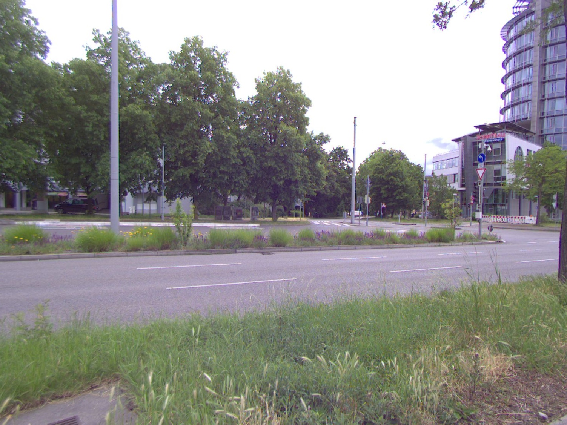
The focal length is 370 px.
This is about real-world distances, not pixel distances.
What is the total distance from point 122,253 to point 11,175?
20264mm

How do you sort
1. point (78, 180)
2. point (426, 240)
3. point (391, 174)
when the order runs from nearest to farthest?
1. point (426, 240)
2. point (78, 180)
3. point (391, 174)

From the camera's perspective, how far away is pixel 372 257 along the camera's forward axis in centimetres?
1277

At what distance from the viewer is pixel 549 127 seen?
76.8 m

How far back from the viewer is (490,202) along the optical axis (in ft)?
240

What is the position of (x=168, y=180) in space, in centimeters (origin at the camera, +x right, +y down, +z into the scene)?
(-997, -262, 3189)

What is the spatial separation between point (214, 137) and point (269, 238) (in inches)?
712

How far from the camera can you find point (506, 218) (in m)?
54.9

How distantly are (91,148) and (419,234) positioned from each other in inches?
1079

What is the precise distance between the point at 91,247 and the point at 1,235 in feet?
8.94

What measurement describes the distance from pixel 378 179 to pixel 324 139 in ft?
96.9

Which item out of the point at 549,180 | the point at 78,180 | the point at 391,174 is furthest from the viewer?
the point at 391,174

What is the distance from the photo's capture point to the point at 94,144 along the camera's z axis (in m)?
29.2

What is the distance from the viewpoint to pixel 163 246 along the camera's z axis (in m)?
14.0

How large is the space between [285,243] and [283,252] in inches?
95.0

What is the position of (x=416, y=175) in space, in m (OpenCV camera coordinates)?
(23.01, -6.09, 64.55)

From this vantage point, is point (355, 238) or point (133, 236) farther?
point (355, 238)

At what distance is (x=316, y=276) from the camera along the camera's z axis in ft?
28.3

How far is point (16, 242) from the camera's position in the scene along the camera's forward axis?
1147 centimetres

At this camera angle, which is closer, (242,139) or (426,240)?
(426,240)

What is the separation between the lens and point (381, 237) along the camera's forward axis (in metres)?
19.1

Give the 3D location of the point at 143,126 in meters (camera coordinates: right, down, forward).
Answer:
(-11.33, -6.70, 29.99)

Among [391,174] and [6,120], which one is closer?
[6,120]
